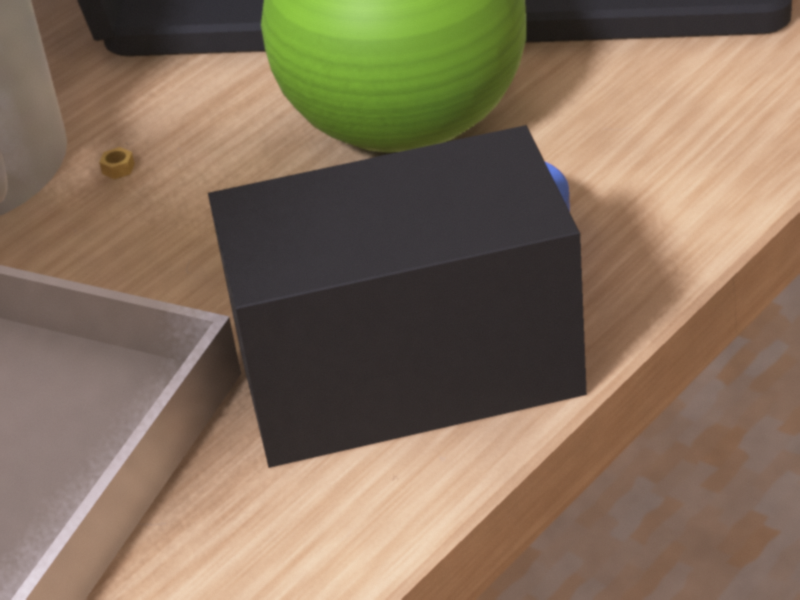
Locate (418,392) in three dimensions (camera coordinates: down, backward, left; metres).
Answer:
(0.024, -0.481, -0.005)

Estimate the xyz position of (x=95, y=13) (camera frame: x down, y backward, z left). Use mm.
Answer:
(-99, -633, 105)

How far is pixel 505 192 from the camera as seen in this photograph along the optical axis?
47.4cm

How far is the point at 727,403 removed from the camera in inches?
65.07

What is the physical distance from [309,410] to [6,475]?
0.09m

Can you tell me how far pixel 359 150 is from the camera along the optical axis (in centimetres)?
59.1

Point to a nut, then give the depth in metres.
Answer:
[117, 163], 0.589 metres

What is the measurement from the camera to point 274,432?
0.48 m

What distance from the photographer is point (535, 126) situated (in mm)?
591

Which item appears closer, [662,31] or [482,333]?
[482,333]

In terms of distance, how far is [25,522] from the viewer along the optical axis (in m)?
0.48

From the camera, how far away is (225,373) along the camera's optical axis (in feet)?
1.66

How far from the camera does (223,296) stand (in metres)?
0.54

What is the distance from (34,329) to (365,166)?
116 mm

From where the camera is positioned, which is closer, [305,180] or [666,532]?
[305,180]

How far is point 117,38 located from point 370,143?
0.12 m

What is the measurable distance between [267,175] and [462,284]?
0.14 meters
